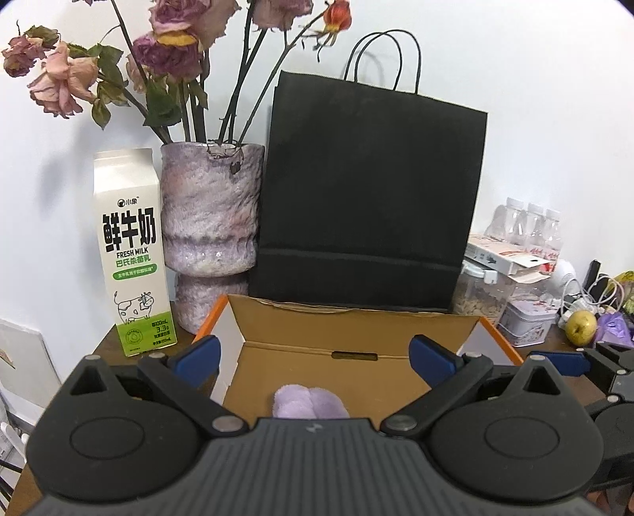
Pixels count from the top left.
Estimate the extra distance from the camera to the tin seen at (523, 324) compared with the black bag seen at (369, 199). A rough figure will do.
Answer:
62 mm
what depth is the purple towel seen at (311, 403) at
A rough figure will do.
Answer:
220 mm
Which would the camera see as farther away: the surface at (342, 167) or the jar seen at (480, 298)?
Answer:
the jar seen at (480, 298)
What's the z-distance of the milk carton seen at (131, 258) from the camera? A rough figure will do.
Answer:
262 mm
